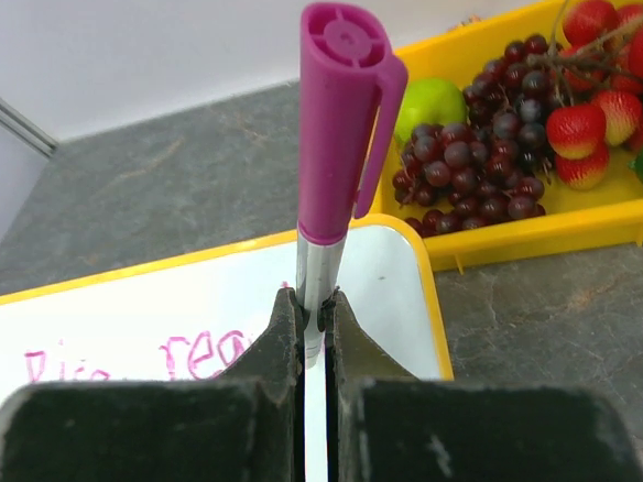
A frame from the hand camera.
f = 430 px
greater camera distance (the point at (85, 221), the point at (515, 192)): point at (85, 221)
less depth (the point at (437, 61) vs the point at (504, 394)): point at (504, 394)
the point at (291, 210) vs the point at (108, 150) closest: point at (291, 210)
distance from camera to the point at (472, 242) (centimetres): 30.3
